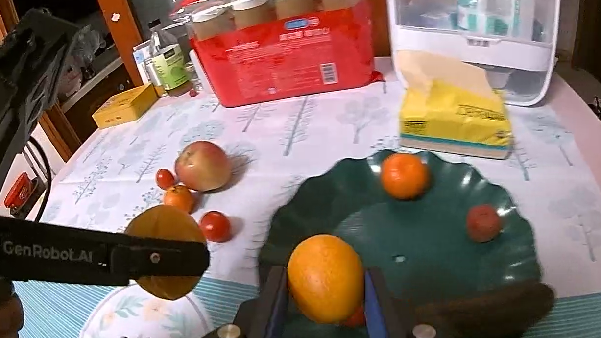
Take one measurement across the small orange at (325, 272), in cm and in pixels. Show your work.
Actual size: about 3.5 cm
Endpoints: (325, 234), (326, 324)
Size in the image = sqrt((326 - 325)^2 + (324 - 234)^2) = 90 px
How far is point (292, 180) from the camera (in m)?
0.352
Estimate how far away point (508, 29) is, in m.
0.306
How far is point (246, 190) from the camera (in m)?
0.354
